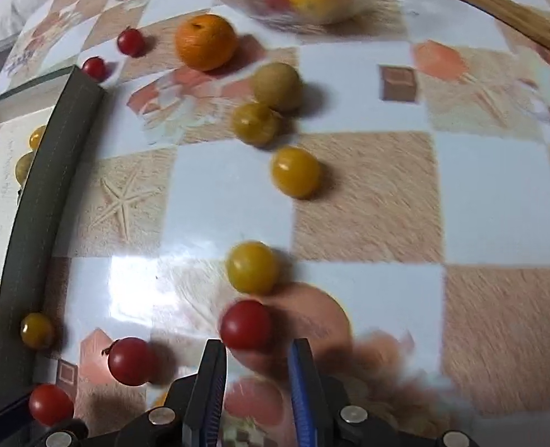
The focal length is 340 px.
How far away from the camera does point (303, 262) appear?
145 millimetres

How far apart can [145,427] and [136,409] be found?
95 mm

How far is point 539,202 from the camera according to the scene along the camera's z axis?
0.414 feet

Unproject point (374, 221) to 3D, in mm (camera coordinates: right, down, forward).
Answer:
(42, -1, 143)

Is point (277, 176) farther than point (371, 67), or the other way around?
point (371, 67)

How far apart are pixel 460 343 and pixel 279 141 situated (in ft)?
0.406

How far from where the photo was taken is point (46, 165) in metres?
0.175

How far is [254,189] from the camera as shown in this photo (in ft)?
0.530

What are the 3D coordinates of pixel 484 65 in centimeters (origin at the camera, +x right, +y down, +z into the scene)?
(11.9, -9.3, 15.3)

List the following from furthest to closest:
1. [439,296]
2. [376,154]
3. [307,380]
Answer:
1. [376,154]
2. [439,296]
3. [307,380]

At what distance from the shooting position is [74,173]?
0.200 metres

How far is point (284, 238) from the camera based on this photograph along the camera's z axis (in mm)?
150

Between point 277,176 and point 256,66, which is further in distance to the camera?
point 256,66

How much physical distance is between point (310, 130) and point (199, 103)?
69 mm

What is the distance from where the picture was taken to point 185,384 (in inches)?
3.51

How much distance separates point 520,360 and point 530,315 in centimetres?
1.9

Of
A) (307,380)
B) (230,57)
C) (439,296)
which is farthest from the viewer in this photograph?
(230,57)

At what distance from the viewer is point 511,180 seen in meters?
0.133

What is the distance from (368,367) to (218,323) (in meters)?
0.067

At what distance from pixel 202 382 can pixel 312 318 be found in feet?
0.202

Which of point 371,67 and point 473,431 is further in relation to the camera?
point 371,67

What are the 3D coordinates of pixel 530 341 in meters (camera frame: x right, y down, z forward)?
(0.111, 0.046, 0.110)

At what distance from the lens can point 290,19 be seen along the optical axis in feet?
0.566
